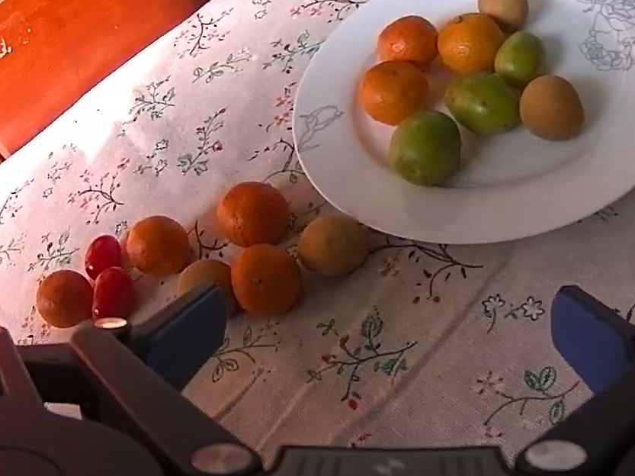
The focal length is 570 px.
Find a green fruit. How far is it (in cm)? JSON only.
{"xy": [427, 146], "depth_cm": 23.3}
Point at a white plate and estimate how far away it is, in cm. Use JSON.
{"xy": [614, 36], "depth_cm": 27.0}
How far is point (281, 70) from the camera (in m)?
0.353
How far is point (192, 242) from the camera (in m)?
0.277
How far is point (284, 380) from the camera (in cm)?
21.0
